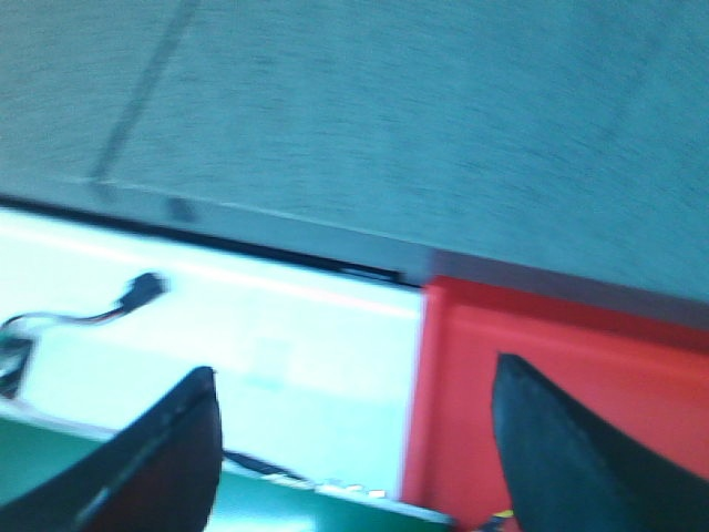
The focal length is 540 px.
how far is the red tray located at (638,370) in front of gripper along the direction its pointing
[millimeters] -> 261 mm.
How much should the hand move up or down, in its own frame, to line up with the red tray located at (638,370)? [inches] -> 6.3 in down.
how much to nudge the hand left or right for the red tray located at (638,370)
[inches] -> 8.6 in right.
